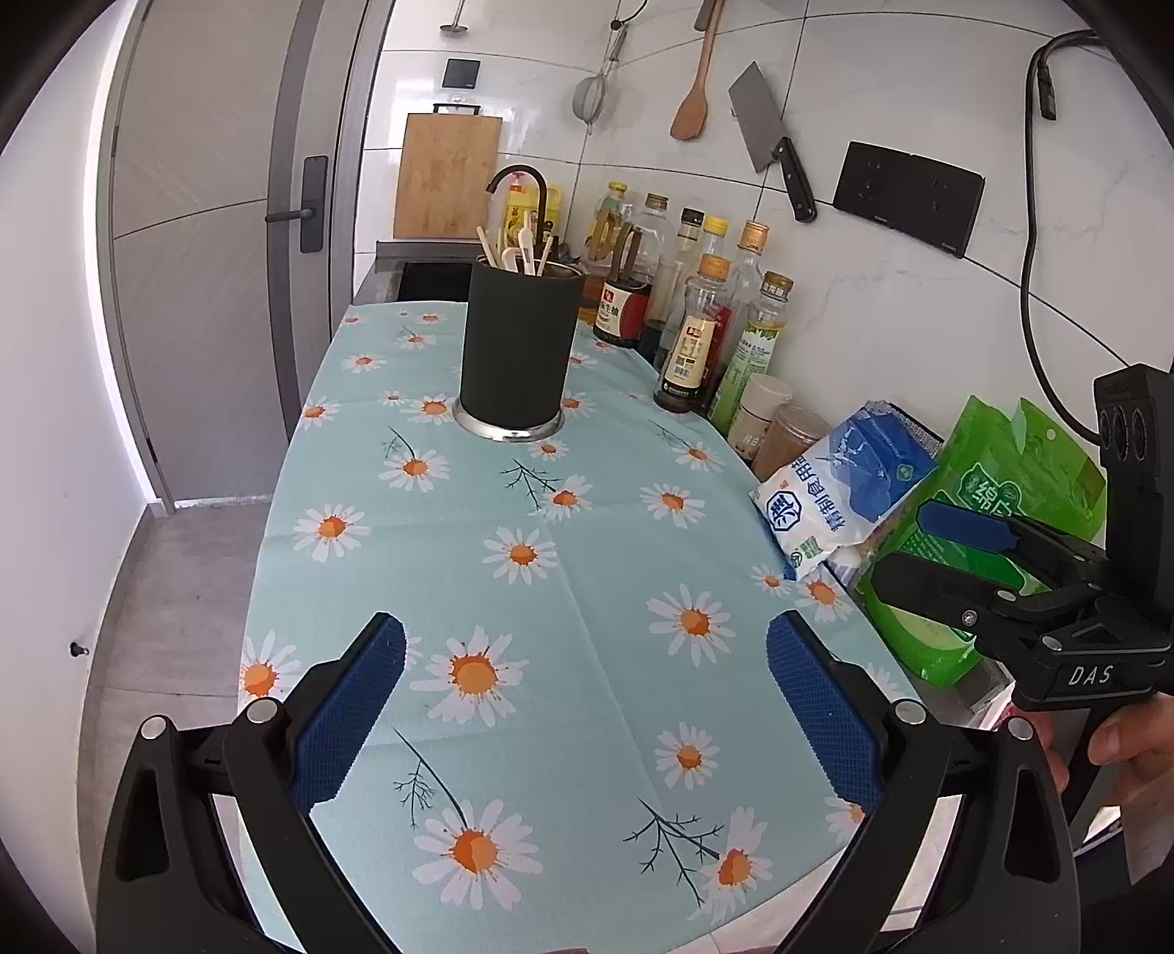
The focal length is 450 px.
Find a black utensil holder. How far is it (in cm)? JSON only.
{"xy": [516, 351], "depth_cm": 38.8}
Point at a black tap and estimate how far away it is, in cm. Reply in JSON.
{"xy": [542, 199], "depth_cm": 94.5}
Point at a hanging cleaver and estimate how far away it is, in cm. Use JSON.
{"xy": [770, 139], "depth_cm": 41.7}
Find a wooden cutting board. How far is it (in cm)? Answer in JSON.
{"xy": [445, 177], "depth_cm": 92.9}
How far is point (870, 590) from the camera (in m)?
0.346
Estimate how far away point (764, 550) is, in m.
0.382
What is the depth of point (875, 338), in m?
0.371
